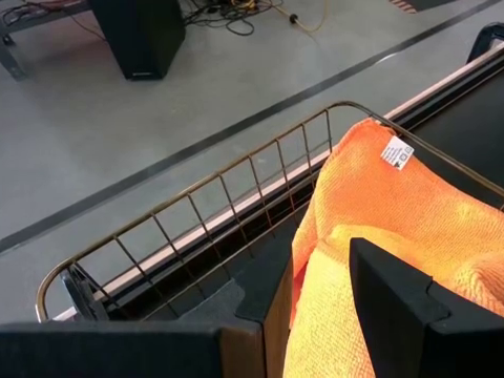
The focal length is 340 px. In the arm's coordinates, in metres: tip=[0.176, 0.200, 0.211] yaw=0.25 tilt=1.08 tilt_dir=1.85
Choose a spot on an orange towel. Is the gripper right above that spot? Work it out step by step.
Orange towel: at (424, 226)
Going straight down, the gripper lands at: (322, 336)
Gap right in the picture: about 0.086 m
Gap up in the picture: about 0.098 m
Picture right, in the arm's axes = (cos(yaw), sin(yaw)) = (cos(0.25), sin(0.25)) = (0.969, 0.247)
Picture up, in the arm's axes = (-sin(yaw), cos(yaw)) = (-0.247, 0.969)
Move = gap right * picture right + gap up * picture up = 0.086 * (0.969, 0.247) + 0.098 * (-0.247, 0.969) = (0.059, 0.116) m
New position = tip + move = (0.176, 0.200) + (0.059, 0.116) = (0.235, 0.316) m
Length of the move = sqrt(0.059^2 + 0.116^2) = 0.130 m
Lined up (within 0.02 m)? 0.130 >= 0.02, so no
